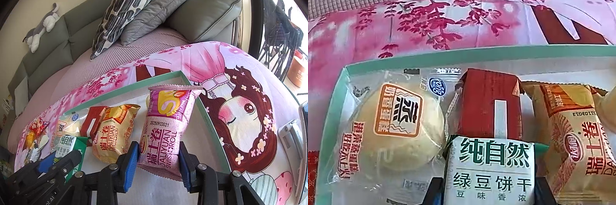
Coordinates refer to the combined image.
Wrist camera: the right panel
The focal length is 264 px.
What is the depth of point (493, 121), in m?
0.170
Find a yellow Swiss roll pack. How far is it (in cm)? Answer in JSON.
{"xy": [582, 149], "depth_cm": 14.2}
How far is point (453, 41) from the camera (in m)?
0.255
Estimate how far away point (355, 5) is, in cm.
30.9
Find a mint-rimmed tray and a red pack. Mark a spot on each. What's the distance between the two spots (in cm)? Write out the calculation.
Mint-rimmed tray: at (488, 52), depth ≈ 21.4 cm
Red pack: at (490, 108), depth ≈ 17.7 cm
Gap in the image plane ≈ 4.8 cm
Depth gap = 21.4 - 17.7 = 3.7 cm
Straight-line distance = √(gap in the image plane² + depth gap²) = √(4.8² + 3.7²) = 6.1 cm
